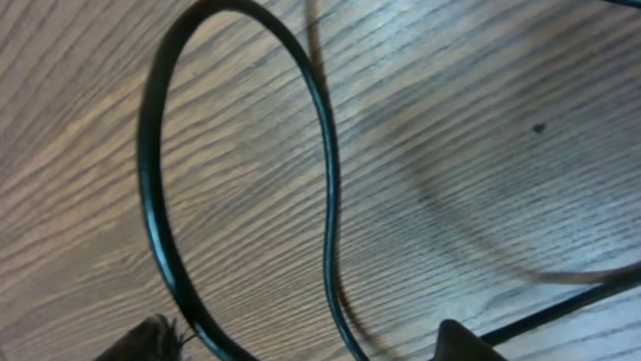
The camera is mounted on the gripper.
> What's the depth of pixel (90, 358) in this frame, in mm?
299
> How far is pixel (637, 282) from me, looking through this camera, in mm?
171
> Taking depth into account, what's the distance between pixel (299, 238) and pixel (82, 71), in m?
0.132
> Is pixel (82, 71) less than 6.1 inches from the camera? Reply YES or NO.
NO
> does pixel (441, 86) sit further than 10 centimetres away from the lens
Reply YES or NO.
YES
